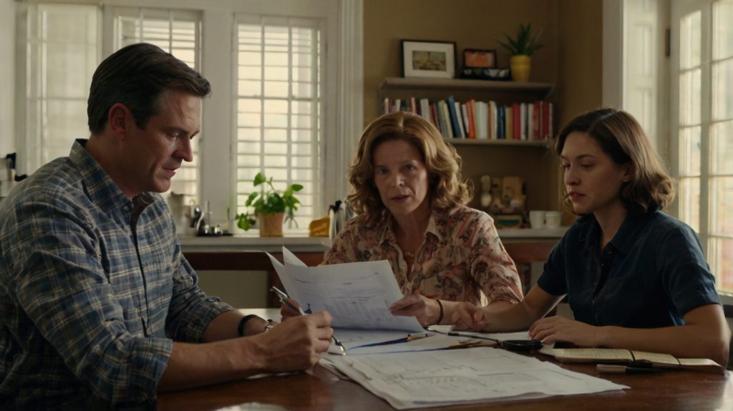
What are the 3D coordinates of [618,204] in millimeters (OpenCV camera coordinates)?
(586, -2, 1678)

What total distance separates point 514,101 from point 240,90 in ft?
5.67

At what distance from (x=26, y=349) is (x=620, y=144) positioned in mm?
1278

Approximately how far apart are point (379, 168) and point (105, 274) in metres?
1.02

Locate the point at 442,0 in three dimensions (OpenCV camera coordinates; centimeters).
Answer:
(48, -130, 455)

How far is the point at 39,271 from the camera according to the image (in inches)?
42.5

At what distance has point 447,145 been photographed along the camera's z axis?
225 cm

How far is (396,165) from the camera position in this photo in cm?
208

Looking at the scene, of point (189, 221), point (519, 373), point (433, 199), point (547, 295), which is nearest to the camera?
point (519, 373)

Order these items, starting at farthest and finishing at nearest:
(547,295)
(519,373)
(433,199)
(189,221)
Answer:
(189,221)
(433,199)
(547,295)
(519,373)

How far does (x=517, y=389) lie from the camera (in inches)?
40.4

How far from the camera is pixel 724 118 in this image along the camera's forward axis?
10.9 feet

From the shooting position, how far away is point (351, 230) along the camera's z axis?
2184mm

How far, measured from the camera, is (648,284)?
60.6 inches

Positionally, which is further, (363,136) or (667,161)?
(667,161)

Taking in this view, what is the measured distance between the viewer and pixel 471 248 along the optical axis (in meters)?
1.98

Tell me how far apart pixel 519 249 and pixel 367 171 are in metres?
0.63

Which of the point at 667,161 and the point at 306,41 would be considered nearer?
the point at 667,161

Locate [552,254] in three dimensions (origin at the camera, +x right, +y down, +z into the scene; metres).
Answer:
(0.48, 0.13, 1.84)

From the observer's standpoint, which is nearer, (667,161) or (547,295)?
(547,295)

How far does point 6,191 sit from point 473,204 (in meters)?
2.70

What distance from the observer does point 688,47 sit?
3656 mm

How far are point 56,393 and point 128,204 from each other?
0.36m
